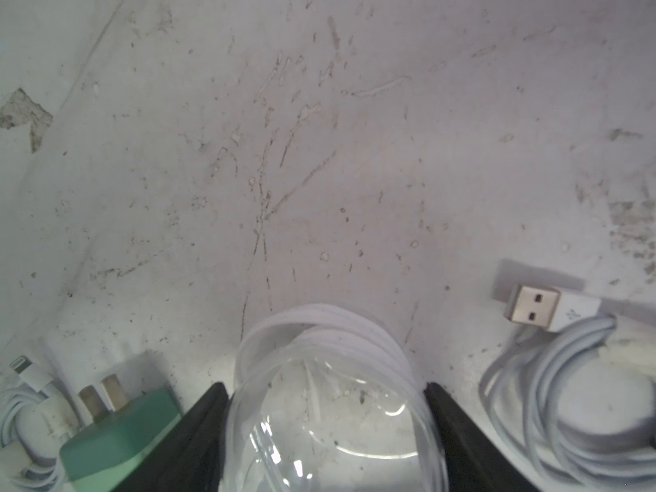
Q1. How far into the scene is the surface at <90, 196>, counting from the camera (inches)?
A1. Somewhere near 5.2in.

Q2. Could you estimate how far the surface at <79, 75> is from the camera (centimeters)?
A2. It's roughly 12.5cm from the lens.

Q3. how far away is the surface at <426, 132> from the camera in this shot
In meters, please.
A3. 0.098m or so.

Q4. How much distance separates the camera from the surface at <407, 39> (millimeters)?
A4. The depth is 96mm.

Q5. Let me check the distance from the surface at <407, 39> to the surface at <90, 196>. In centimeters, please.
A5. It's about 15.2cm.

